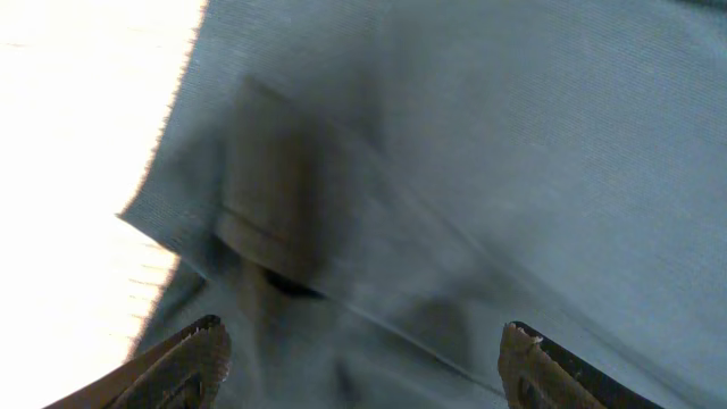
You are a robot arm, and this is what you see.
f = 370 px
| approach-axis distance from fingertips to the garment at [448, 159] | 5.5 cm. |
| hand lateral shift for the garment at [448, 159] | 3.0 cm to the right. |
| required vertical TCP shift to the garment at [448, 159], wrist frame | 2.9 cm up. |
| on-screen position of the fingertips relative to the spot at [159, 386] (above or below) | Above. |
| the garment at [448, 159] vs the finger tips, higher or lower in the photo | Higher. |
